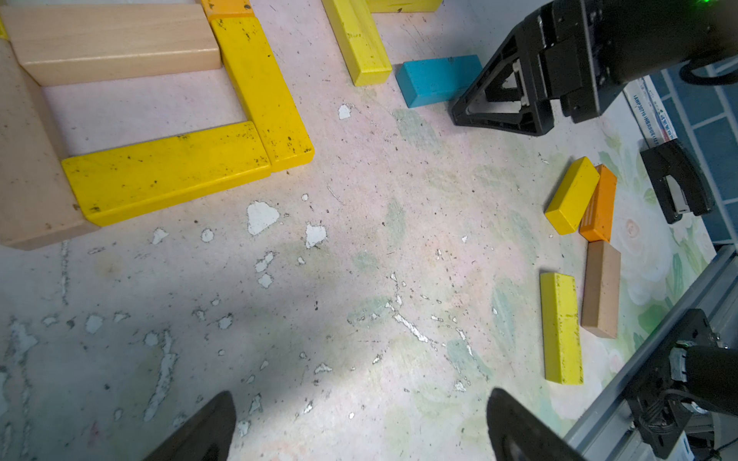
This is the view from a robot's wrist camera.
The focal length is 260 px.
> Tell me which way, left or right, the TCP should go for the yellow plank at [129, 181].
left
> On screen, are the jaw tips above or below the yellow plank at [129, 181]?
below
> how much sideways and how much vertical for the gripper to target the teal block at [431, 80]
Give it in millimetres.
right 59 millimeters / up 106 millimeters
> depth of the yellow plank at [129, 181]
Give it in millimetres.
127 millimeters
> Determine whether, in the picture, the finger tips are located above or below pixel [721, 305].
below
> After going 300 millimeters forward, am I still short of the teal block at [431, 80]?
no
